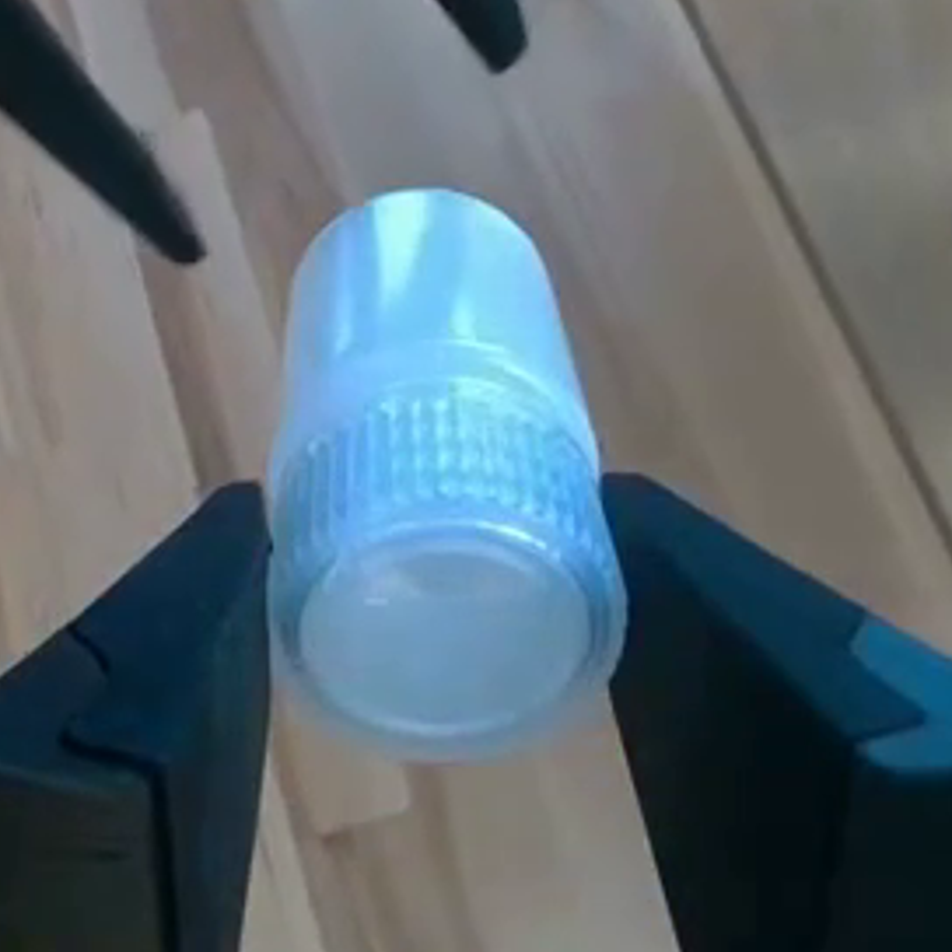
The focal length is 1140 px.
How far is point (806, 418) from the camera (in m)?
0.377
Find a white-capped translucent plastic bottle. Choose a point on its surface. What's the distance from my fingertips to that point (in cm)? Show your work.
Where the fingertips would meet: at (440, 525), depth ≈ 10.9 cm
White-capped translucent plastic bottle: at (442, 575), depth ≈ 9.0 cm
Forward = object depth - fingertip depth = 9.0 - 10.9 = -1.9 cm
Right of the fingertips ≈ -0.2 cm
Down from the fingertips ≈ 0.1 cm
Total distance = sqrt(forward^2 + right^2 + down^2) = sqrt((-1.9)^2 + (-0.2)^2 + 0.1^2) = 1.9 cm
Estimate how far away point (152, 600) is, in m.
0.078
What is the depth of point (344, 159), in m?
0.443
